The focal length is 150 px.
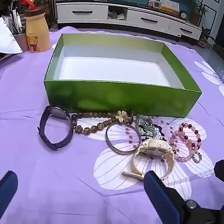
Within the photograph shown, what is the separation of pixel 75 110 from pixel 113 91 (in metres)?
0.08

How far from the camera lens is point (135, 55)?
409 millimetres

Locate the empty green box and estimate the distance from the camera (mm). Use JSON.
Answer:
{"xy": [122, 96], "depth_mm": 247}

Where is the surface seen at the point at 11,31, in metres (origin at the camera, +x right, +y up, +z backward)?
(-0.305, 0.277, -0.368)

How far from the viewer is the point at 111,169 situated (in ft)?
0.69

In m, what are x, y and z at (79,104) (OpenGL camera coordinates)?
(-0.054, 0.013, -0.251)

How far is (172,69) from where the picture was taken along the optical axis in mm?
357

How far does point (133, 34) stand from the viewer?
1775 millimetres

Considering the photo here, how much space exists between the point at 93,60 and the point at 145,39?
15.3cm

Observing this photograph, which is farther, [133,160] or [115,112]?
[115,112]

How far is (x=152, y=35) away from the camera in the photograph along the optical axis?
74.61 inches

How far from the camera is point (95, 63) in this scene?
382mm

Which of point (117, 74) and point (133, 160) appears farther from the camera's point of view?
point (117, 74)

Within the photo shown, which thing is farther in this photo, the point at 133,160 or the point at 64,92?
the point at 64,92

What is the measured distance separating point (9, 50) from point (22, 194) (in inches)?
14.89

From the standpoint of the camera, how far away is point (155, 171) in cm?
22.0

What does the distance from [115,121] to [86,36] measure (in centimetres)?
23.5

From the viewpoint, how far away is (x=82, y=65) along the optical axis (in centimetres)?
36.9
